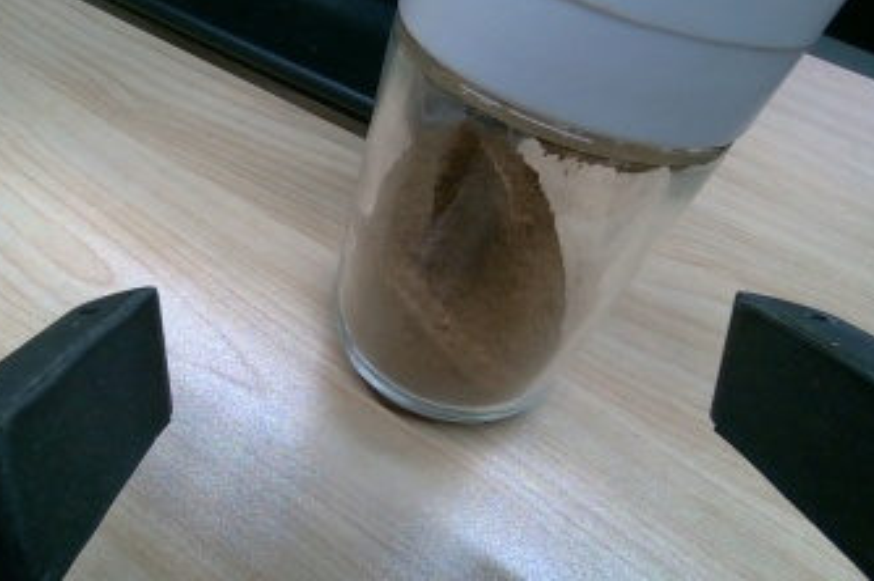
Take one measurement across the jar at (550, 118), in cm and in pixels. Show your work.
Actual span: about 5.4 cm
Edges: (401, 5), (676, 213)
Span in the image = sqrt((676 - 401)^2 + (213 - 5)^2) = 345 px
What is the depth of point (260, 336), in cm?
14.2
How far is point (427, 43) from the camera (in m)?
0.081
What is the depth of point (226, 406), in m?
0.127
